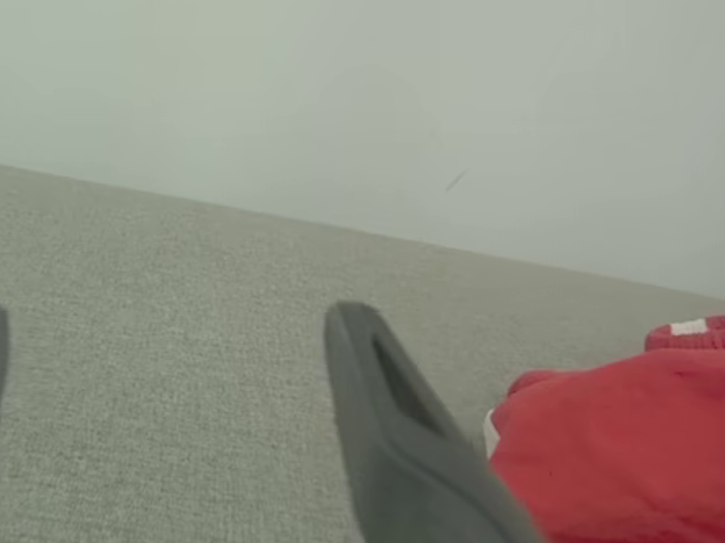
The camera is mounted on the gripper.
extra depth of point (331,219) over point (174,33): 9 centimetres
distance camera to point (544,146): 70 centimetres
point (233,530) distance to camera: 25 centimetres
